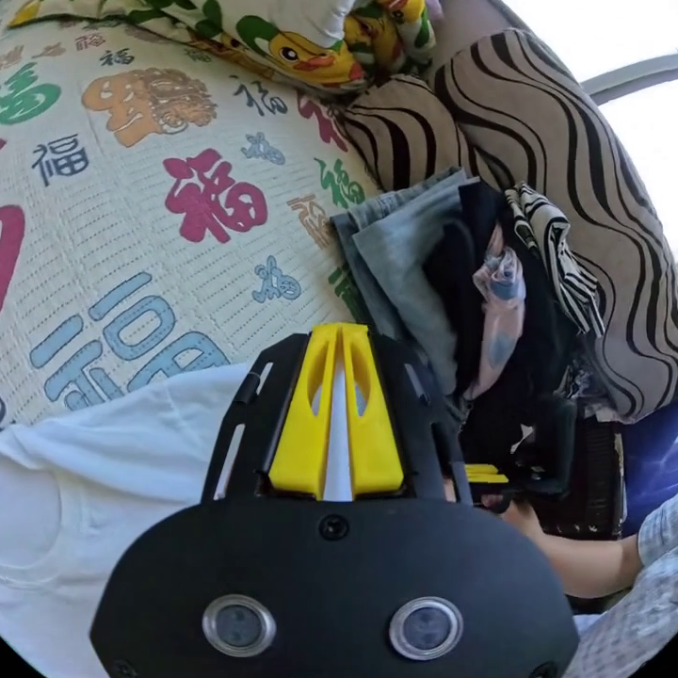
[INFO] lens-to-pixel 480,214 distance (mm): 264
[INFO] farthest of pixel 397,200 and pixel 157,382: pixel 397,200
[INFO] estimated 3D distance, pixel 157,382 to pixel 397,200 (mm): 325
[INFO] measured depth of pixel 119,201 (mm): 157
